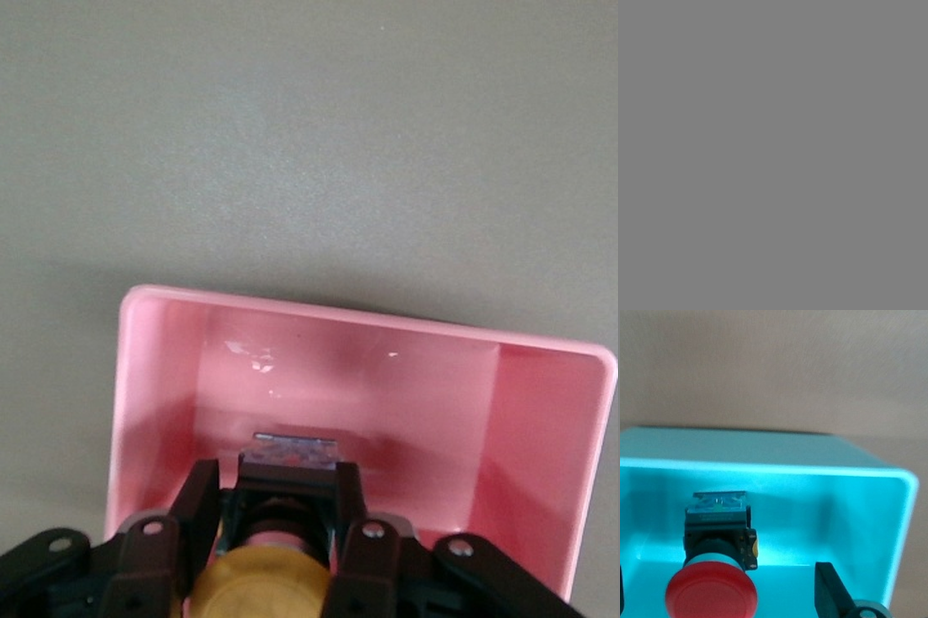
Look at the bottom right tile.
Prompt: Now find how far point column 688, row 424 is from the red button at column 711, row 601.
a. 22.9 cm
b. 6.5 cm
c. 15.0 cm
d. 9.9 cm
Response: d

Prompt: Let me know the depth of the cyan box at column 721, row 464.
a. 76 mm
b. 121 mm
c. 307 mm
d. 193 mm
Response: b

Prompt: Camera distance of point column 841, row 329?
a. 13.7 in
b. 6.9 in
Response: b

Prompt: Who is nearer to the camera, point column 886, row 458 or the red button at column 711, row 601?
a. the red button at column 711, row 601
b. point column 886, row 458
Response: a

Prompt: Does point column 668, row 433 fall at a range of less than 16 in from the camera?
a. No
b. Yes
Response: b

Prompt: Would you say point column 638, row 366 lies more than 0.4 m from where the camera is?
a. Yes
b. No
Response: b

